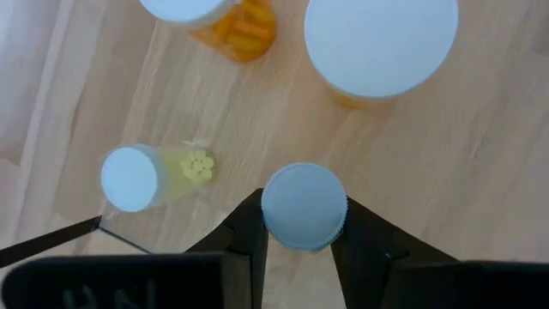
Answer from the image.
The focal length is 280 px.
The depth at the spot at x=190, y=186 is 151 mm.
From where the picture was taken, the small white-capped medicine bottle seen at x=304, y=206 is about 84 mm away.
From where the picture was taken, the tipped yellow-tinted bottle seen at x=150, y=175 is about 108 mm away.
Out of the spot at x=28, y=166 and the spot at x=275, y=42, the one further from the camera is the spot at x=28, y=166.
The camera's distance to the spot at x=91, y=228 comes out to 181 mm.
